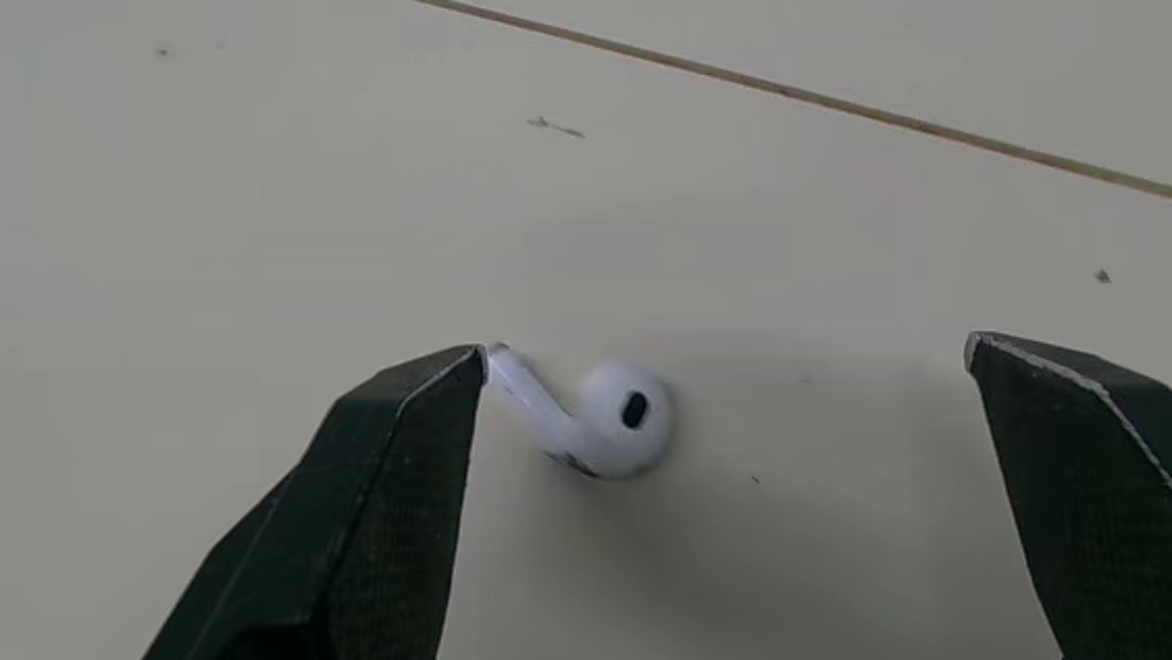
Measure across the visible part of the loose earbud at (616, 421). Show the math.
Real size ≈ 2.5 cm
Edges: (519, 406), (674, 430)
Size in the image = √((674 - 519)² + (430 - 406)²) = 157 px
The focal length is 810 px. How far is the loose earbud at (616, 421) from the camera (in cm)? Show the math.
Distance from the camera = focal length · real size / size in the image = 810 · 2.5 / 157 = 12.9 cm
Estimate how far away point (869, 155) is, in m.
0.158
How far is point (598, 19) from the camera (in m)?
0.176
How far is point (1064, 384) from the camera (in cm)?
8.0
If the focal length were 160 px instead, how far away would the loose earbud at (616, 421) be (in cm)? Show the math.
Distance from the camera = focal length · real size / size in the image = 160 · 2.5 / 157 = 2.5 cm
